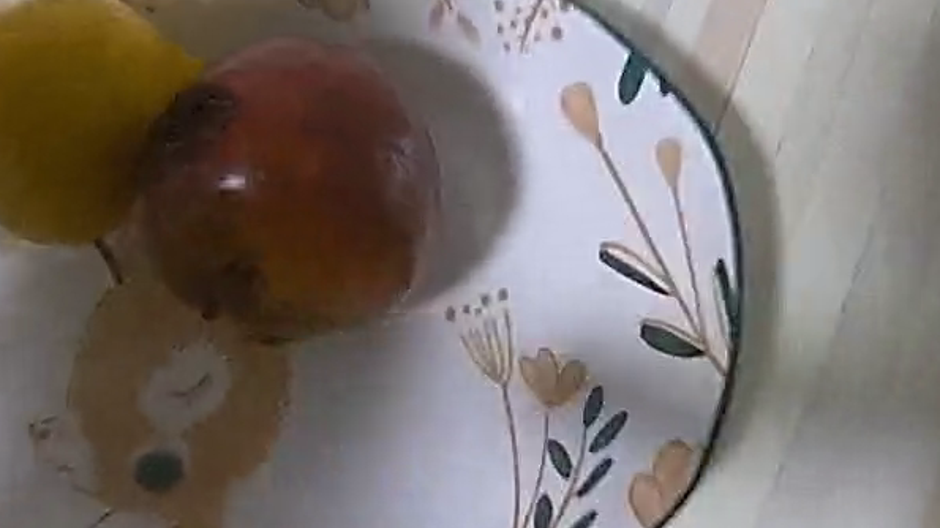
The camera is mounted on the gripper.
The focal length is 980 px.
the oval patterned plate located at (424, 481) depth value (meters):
0.227
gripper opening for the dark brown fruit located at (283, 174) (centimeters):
6.1
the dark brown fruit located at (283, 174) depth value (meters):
0.182
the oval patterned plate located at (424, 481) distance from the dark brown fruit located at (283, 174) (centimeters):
8.2
